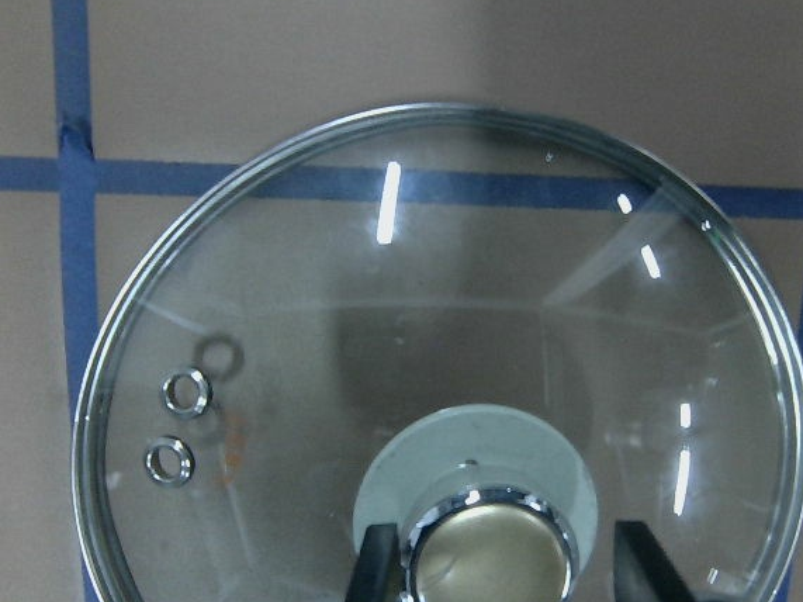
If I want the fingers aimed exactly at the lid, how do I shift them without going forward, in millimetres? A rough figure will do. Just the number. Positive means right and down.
[-1, -64]
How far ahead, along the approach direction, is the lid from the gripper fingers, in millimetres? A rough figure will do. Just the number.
57
